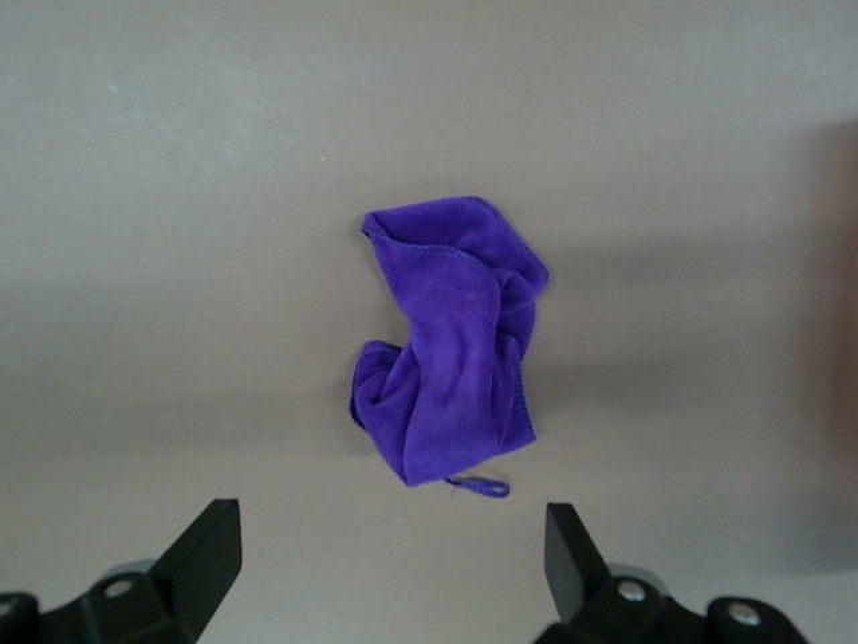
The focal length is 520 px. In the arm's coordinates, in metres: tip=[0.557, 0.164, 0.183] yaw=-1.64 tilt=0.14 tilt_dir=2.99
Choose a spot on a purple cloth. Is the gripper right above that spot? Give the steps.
Purple cloth: pixel (439, 403)
Where the gripper would land: (414, 355)
Offset right in the picture ≈ 0.014 m
Offset up in the picture ≈ -0.020 m
Picture right, in the arm's axes = (cos(yaw), sin(yaw)) = (cos(-1.64), sin(-1.64)) = (-0.069, -0.998)
Picture up, in the arm's axes = (-sin(yaw), cos(yaw)) = (0.998, -0.069)
Move = offset right * picture right + offset up * picture up = 0.014 * (-0.069, -0.998) + (-0.020) * (0.998, -0.069) = (-0.021, -0.013) m
Goal = tip + move = (0.557, 0.164) + (-0.021, -0.013) = (0.536, 0.151) m
Length of the move = sqrt((-0.021)^2 + (-0.013)^2) = 0.025 m
Lined up (within 0.02 m)? 0.025 >= 0.02, so no
